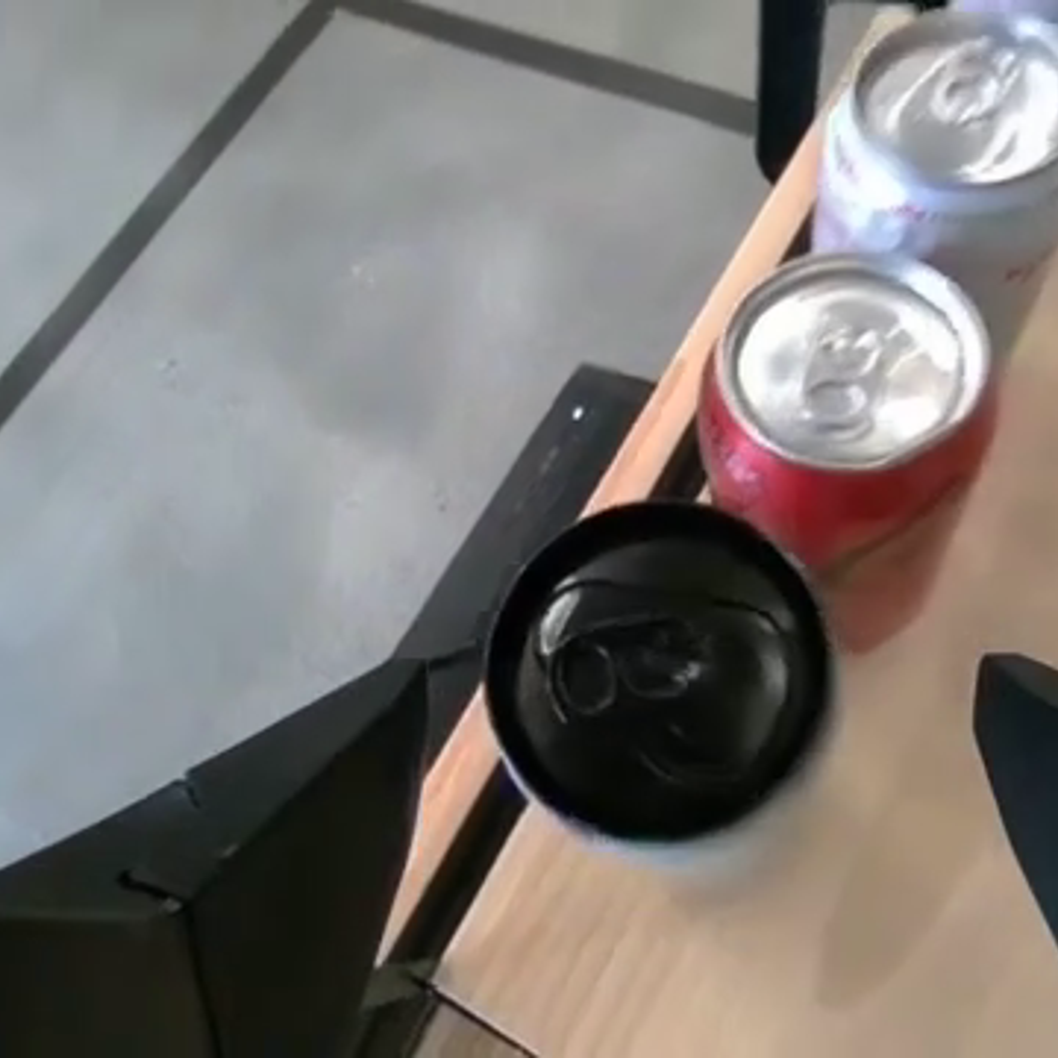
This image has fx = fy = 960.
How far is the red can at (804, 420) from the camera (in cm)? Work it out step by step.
True size ≈ 6.1 cm
Edges: (706, 379), (966, 489)
Apparent size = √((966 − 706)² + (489 − 379)²) = 282 px
Distance = focal length × true size / apparent size = 960 × 6.1 / 282 = 20.8 cm
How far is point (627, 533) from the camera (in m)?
0.151
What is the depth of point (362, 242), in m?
1.589
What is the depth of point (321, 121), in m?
1.718
